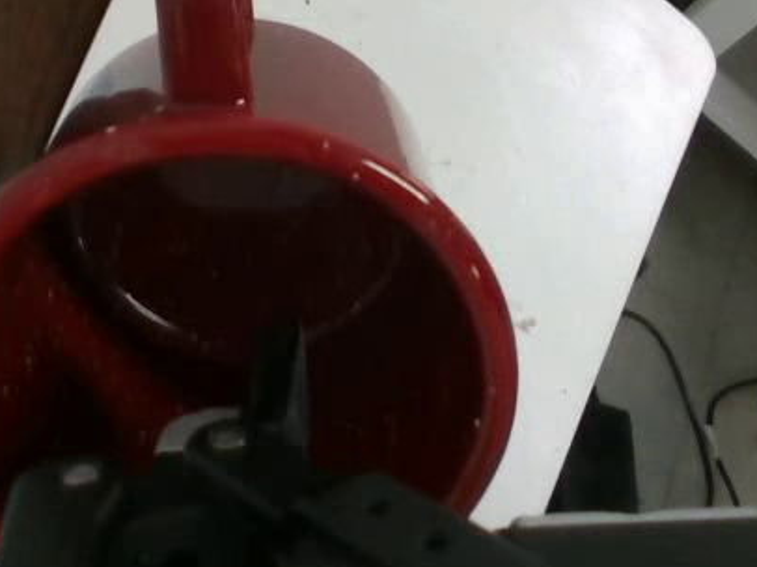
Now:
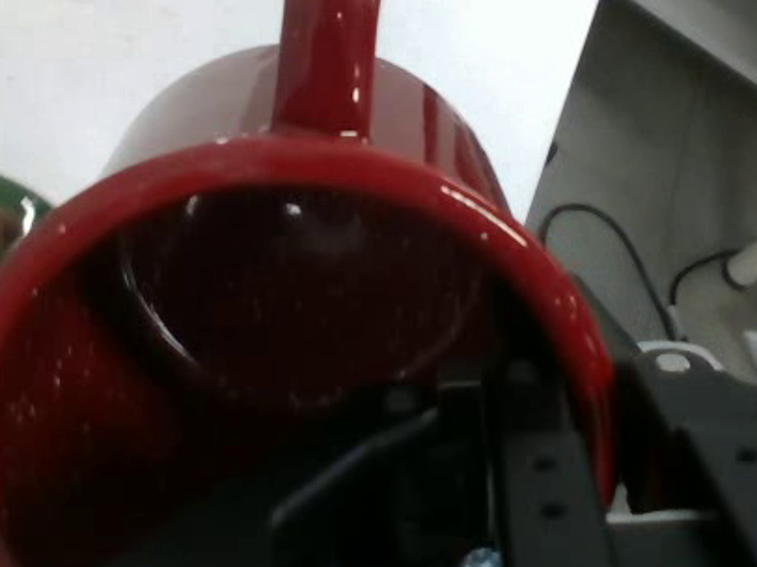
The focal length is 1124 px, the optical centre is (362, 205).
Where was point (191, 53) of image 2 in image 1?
hidden
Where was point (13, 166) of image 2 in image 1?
hidden
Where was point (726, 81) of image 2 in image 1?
out of view
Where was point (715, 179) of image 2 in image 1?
out of view
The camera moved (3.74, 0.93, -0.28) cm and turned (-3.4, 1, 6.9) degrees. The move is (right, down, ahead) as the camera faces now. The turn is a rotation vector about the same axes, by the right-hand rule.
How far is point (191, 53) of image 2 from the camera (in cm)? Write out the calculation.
Same point in image 1: hidden, so can't triangulate
Depth by eye ≈ 53.3 cm
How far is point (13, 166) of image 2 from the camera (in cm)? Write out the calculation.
Same point in image 1: hidden, so can't triangulate
Depth by eye ≈ 46.5 cm
